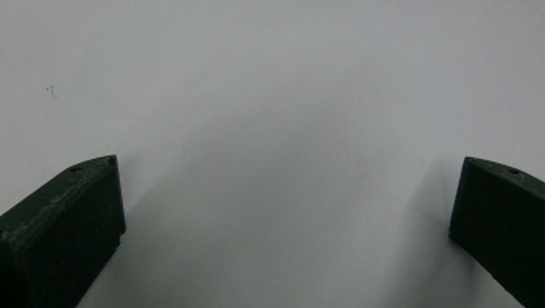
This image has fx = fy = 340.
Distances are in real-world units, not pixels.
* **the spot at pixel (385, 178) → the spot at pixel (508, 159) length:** 4.3 cm
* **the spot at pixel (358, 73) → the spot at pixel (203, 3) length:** 7.1 cm
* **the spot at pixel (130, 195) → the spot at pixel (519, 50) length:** 15.5 cm
